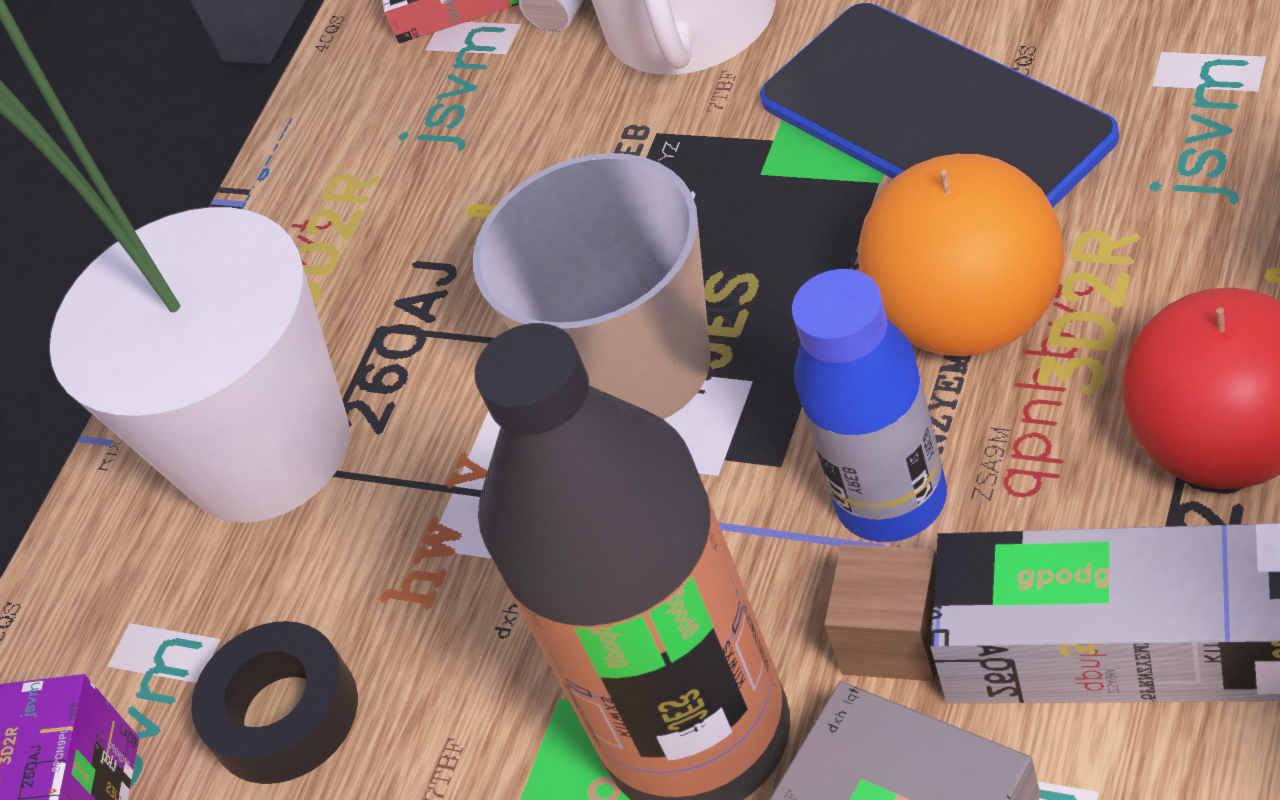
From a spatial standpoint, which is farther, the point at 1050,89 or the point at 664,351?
the point at 1050,89

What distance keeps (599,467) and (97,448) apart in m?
0.37

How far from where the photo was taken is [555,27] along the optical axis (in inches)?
40.04

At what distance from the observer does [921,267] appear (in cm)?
79.5

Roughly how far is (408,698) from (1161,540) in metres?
0.28

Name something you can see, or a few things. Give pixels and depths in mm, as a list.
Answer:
- phone (932, 103): 918 mm
- bottle (625, 578): 640 mm

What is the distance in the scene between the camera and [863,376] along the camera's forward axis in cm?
73.3

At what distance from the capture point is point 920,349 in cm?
85.0

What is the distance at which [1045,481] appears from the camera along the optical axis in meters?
0.80

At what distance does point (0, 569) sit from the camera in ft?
6.80

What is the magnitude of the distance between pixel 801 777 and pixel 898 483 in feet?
0.38

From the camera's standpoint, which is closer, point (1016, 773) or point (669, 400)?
point (1016, 773)

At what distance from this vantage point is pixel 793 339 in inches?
34.23

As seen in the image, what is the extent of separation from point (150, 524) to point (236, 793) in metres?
0.14

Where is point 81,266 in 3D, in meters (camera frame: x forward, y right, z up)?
(2.306, -0.588, 0.141)

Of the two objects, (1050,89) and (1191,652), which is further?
(1050,89)

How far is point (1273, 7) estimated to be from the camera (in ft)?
3.00

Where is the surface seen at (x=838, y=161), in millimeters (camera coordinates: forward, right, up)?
(923, 84, 101)
